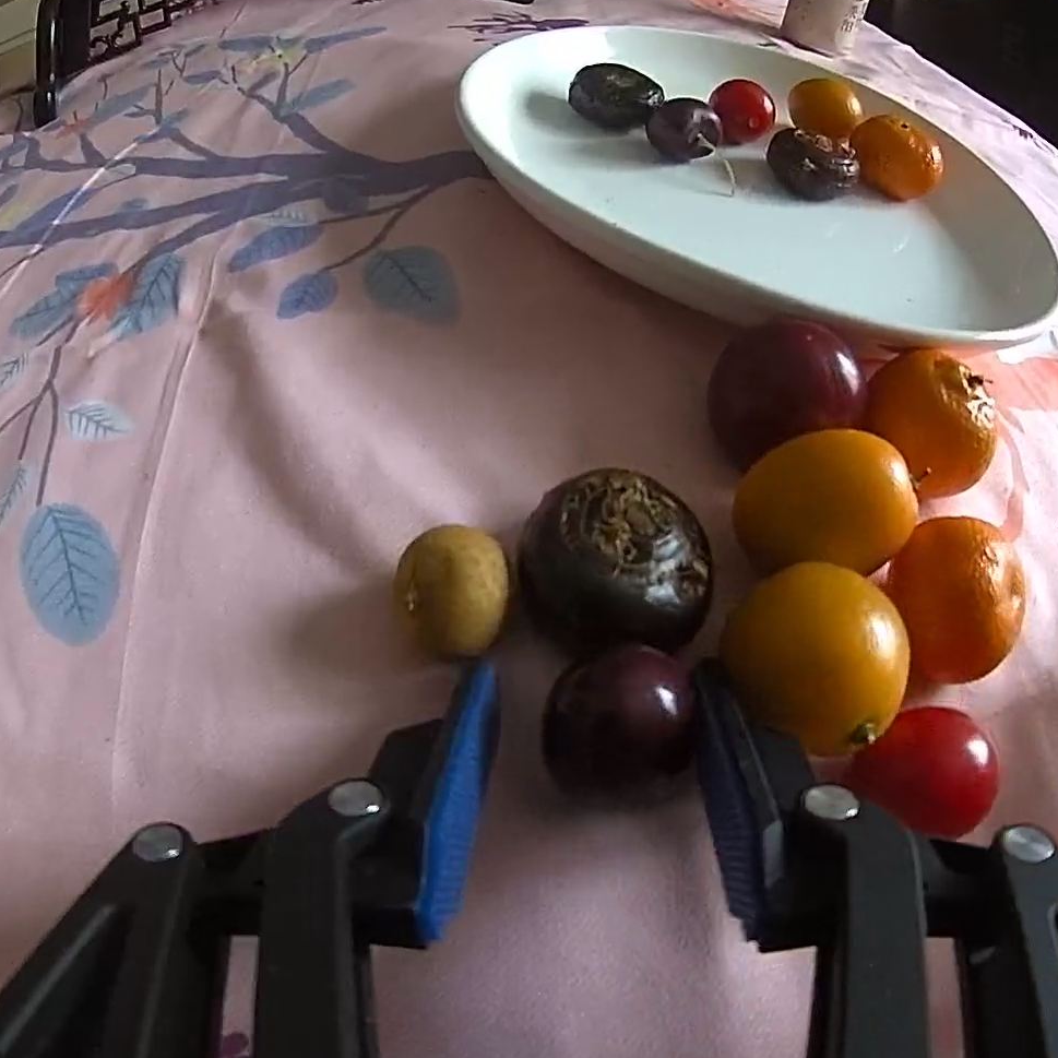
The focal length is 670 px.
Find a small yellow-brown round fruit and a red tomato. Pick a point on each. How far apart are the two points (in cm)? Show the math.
Small yellow-brown round fruit: pixel (453, 577), depth ~ 11.7 cm
Red tomato: pixel (926, 769), depth ~ 10.4 cm
Difference across the image ~ 9.2 cm
Depth difference = 11.7 - 10.4 = 1.3 cm
Straight-line distance = sqrt(difference across the image**2 + depth difference**2) = sqrt(9.2**2 + 1.3**2) = 9.3 cm
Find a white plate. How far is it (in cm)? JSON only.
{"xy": [957, 266], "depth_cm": 24.0}
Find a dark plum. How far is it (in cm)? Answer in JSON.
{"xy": [610, 94], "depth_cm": 24.3}
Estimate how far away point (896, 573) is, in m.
0.130
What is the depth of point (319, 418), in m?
0.155
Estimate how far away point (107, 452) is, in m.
0.141
